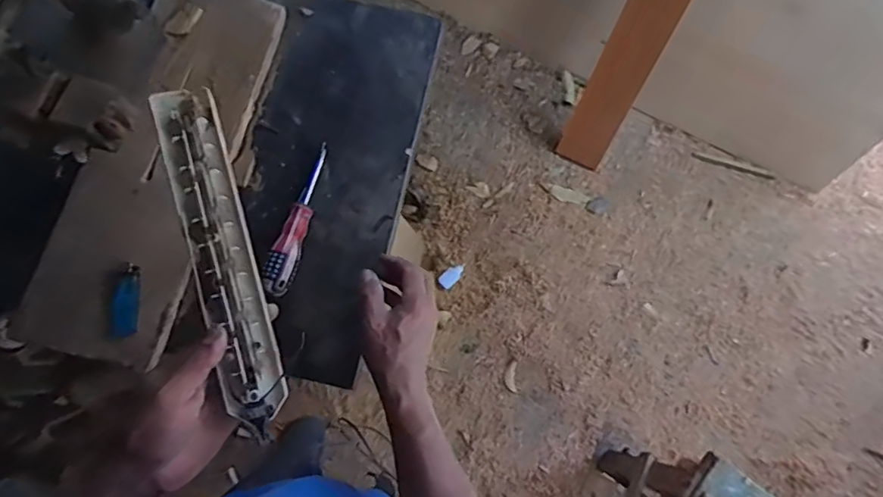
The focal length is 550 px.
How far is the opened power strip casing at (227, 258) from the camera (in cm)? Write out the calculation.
Edge pixels: (174, 91), (260, 429)
Actual size across the line of sight ≈ 27.8 cm
Apparent size = √((260 − 174)² + (429 − 91)²) = 349 px
Distance from the camera = focal length × actual size / apparent size = 550 × 27.8 / 349 = 43.8 cm
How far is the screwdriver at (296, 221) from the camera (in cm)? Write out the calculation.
Edge pixels: (322, 143), (270, 296)
Actual size across the line of sight ≈ 19.0 cm
Apparent size = √((322 − 270)² + (296 − 143)²) = 162 px
Distance from the camera = focal length × actual size / apparent size = 550 × 19.0 / 162 = 64.5 cm
